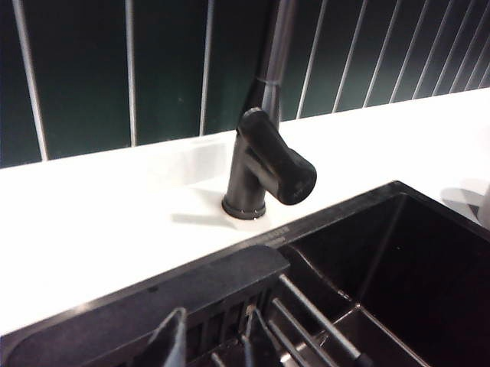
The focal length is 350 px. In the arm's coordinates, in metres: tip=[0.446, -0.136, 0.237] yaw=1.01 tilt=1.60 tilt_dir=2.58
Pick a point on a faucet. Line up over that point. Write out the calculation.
Faucet: at (261, 173)
Where the gripper would land: below the picture
Gap right in the picture ≈ 0.020 m
Gap up in the picture ≈ 0.210 m
Picture right, in the arm's axes = (cos(yaw), sin(yaw)) = (cos(1.01), sin(1.01)) = (0.532, 0.847)
Picture up, in the arm's axes = (-sin(yaw), cos(yaw)) = (-0.847, 0.532)
Move = gap right × picture right + gap up × picture up = 0.020 × (0.532, 0.847) + 0.210 × (-0.847, 0.532) = (-0.167, 0.129) m
Goal = tip + move = (0.446, -0.136) + (-0.167, 0.129) = (0.279, -0.007) m
Distance to move = √((-0.167)² + 0.129²) = 0.211 m
Already lined up (within 0.02 m)? 0.211 ≥ 0.02, so no
